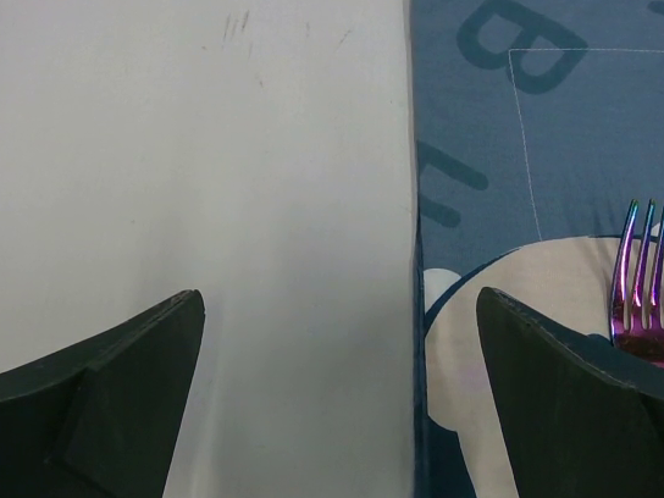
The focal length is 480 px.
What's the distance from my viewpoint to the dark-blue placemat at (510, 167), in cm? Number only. 20.4
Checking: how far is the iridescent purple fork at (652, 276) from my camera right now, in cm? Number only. 18.4
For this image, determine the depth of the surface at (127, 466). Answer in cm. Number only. 9.9
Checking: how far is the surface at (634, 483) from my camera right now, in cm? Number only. 7.0
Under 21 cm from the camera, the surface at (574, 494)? Yep
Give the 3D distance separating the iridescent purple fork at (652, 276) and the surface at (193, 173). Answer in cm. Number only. 19.2
